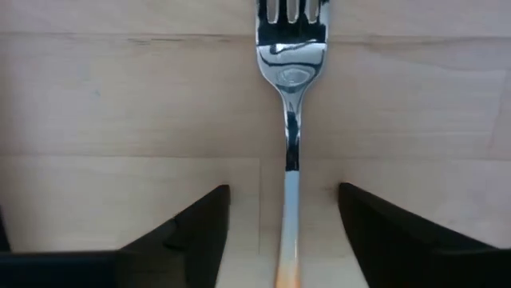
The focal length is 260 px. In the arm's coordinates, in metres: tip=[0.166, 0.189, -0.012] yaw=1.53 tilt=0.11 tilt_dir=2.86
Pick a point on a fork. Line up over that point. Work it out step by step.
Fork: pixel (291, 37)
Spot straight below the gripper: (281, 191)
Offset right in the picture ≈ 0.004 m
Offset up in the picture ≈ 0.061 m
Picture right, in the arm's axes = (cos(yaw), sin(yaw)) = (cos(1.53), sin(1.53)) = (0.041, 0.999)
Picture up, in the arm's axes = (-sin(yaw), cos(yaw)) = (-0.999, 0.041)
Move = offset right × picture right + offset up × picture up = 0.004 × (0.041, 0.999) + 0.061 × (-0.999, 0.041) = (-0.061, 0.006) m
Target = tip + move = (0.166, 0.189) + (-0.061, 0.006) = (0.105, 0.195) m
Distance to move = √((-0.061)² + 0.006²) = 0.061 m
Lined up already (within 0.02 m)? 0.061 ≥ 0.02, so no
